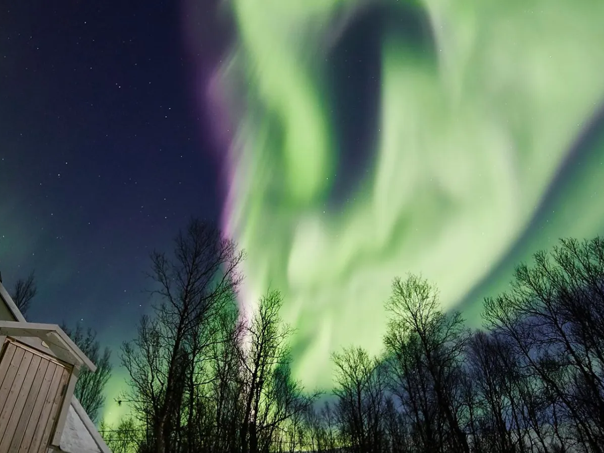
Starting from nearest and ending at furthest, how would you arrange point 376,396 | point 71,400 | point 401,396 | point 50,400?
point 50,400, point 71,400, point 401,396, point 376,396

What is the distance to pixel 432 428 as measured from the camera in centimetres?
3051

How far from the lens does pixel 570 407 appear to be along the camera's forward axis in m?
26.4

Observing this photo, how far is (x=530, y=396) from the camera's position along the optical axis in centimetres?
3423

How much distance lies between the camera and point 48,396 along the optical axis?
806cm

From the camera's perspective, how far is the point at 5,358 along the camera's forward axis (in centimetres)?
732

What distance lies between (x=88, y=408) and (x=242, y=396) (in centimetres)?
2055

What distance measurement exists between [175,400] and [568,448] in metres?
30.4

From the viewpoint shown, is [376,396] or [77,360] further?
[376,396]

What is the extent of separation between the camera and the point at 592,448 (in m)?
27.5

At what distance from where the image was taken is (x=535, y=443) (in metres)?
33.5

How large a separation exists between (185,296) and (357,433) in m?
29.1

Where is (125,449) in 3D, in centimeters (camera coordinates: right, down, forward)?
(-1939, 2406, 3832)

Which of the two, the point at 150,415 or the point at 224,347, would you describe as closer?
the point at 150,415

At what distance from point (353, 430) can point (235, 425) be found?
21.4m

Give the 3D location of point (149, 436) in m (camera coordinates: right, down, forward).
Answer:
(-7.93, 10.67, 18.18)

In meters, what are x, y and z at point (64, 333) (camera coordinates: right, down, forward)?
(-5.89, 2.64, 8.52)

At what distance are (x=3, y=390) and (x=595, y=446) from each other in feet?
111

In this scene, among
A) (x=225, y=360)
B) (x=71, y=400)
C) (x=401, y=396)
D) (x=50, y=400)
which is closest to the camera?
(x=50, y=400)

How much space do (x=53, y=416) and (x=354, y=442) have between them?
38064 mm

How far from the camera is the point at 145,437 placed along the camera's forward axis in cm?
2002

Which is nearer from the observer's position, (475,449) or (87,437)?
(87,437)

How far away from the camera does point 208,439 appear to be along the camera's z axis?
24.1 m
